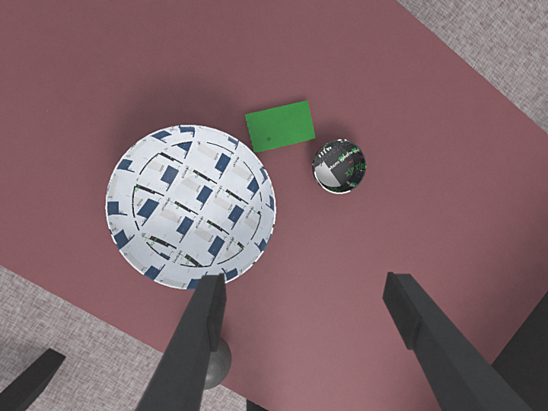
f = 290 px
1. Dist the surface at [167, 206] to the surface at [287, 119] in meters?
0.213 metres
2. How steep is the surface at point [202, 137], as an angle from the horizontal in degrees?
60 degrees
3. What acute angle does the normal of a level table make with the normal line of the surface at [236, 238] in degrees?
38 degrees
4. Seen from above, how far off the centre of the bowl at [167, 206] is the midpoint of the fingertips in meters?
0.087 metres
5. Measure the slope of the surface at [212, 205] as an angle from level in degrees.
0 degrees
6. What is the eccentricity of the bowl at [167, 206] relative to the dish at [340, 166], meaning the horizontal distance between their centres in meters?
0.203 metres
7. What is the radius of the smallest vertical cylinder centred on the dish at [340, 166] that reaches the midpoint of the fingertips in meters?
0.119 metres
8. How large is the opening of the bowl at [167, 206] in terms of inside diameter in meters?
0.198 metres
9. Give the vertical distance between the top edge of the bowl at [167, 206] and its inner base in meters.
0.073 metres
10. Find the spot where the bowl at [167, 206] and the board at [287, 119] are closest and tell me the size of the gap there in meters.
0.031 metres
